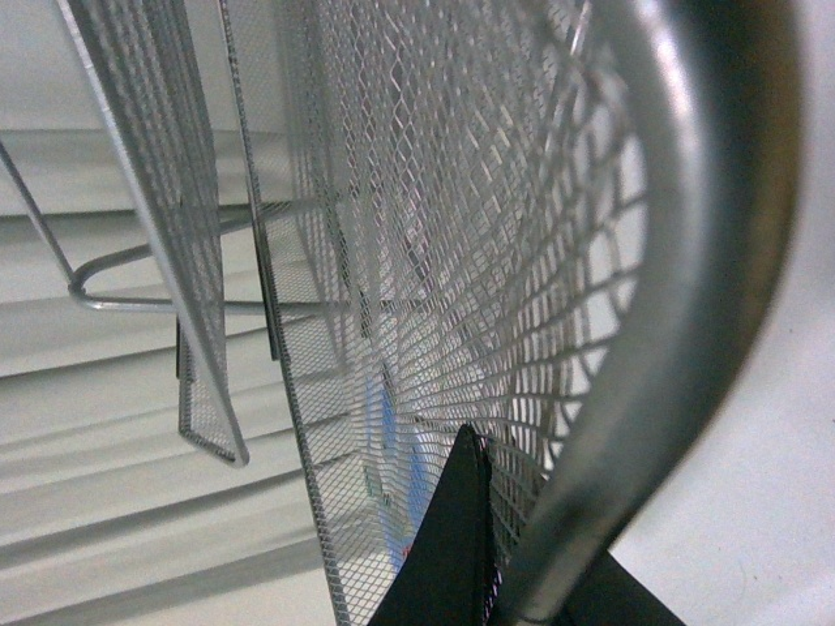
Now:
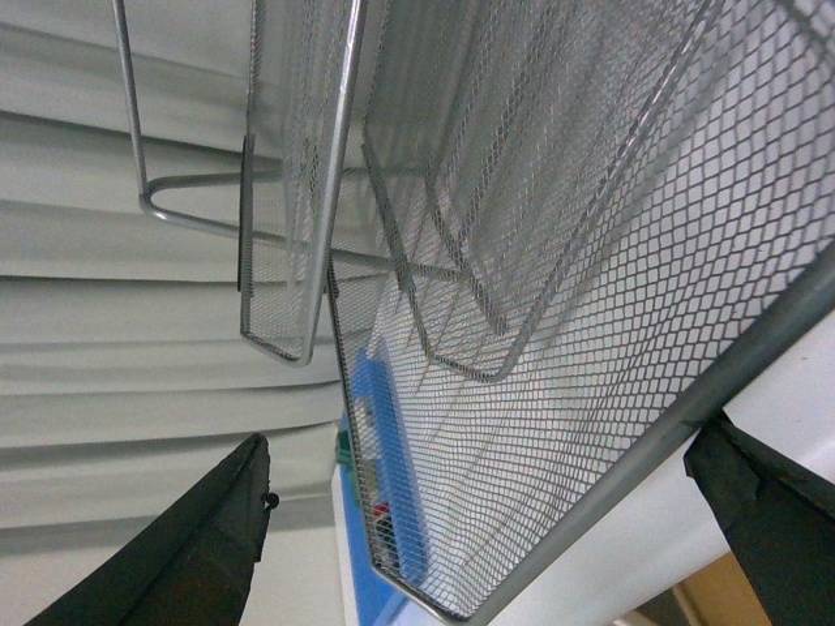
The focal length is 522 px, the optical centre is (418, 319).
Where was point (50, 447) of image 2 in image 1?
[63, 533]
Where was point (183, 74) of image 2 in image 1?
[100, 143]
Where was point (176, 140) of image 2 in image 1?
[110, 211]
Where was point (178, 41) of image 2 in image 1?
[85, 109]
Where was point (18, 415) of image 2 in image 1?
[23, 508]
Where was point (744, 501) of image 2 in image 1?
on the gripper
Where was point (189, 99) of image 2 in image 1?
[113, 168]
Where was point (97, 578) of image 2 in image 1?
on the gripper
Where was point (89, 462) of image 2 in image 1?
[107, 539]
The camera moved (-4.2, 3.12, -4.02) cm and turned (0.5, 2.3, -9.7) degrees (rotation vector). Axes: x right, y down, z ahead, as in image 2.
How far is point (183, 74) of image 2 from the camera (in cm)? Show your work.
Same point in image 1: (100, 143)
Lens distortion: small
With the camera's turn undone = (100, 143) rotated by (-0.5, -2.3, 9.7) degrees = (107, 90)
Disparity in x = 107 - 183 = -76 px
Pixels from centre = 107 - 418 = -311 px
Depth = (focal length × move right - pixels from centre × move ahead) / disparity = (522 × (-4.2) - (-311) × (-4.02)) / (-76) = (-2192.4 - 1250.22) / (-76) = -3442.62 / (-76) = 45.3 cm
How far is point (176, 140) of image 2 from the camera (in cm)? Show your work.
Same point in image 1: (110, 211)
Lens distortion: small
With the camera's turn undone = (110, 211) rotated by (-0.5, -2.3, 9.7) degrees = (105, 160)
Disparity in x = 105 - 176 = -71 px
Pixels from centre = 105 - 418 = -313 px
Depth = (focal length × move right - pixels from centre × move ahead) / disparity = (522 × (-4.2) - (-313) × (-4.02)) / (-71) = (-2192.4 - 1258.26) / (-71) = -3450.66 / (-71) = 48.6 cm
